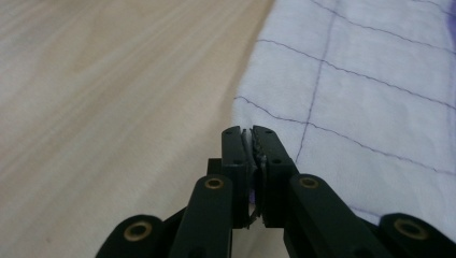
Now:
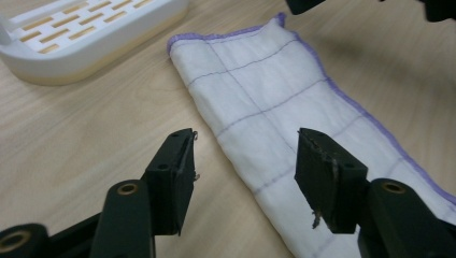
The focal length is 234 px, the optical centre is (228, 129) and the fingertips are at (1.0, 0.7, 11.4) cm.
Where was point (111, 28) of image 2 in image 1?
out of view
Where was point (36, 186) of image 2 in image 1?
[59, 72]
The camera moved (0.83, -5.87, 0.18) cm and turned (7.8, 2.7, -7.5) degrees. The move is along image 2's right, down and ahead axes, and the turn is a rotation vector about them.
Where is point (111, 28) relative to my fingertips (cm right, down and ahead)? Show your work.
In image 1: out of view, so can't triangulate
Depth ≈ 17.0 cm
Right of the camera = (x - centre x) * depth / focal length = (111 - 228) * 17.0 / 234 = -8.5 cm
Down from the camera = (y - centre y) * depth / focal length = (28 - 129) * 17.0 / 234 = -7.3 cm
Offset = (right, down, depth) - fingertips = (-8.5, -7.3, 17.0) - (1.0, 0.7, 11.4) = (-9.5, -8.0, 5.6) cm
If I closed now, would that point be between the fingertips? no
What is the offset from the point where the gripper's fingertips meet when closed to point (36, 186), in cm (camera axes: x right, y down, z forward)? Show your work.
In image 1: (59, 72)
Lens distortion: small
Corrected for the turn = (59, 72) rotated by (-7.8, -2.7, 7.5) degrees = (54, 81)
Shift in y = 81 - 186 = -105 px
Pixels from centre = 81 - 129 = -48 px
Depth = (focal length * move down - pixels from centre * move ahead) / shift = (234 * (-5.87) - (-48) * 0.18) / (-105) = (-1373.58 - (-8.64)) / (-105) = -1364.94 / (-105) = 13.0 cm
Right of the camera = (x - centre x) * depth / focal length = (36 - 228) * 13.0 / 234 = -10.7 cm
Down from the camera = (y - centre y) * depth / focal length = (186 - 129) * 13.0 / 234 = 3.2 cm
Offset = (right, down, depth) - fingertips = (-10.7, 3.2, 13.0) - (1.0, 0.7, 11.4) = (-11.7, 2.5, 1.6) cm
If I closed now, would that point be between the fingertips? no
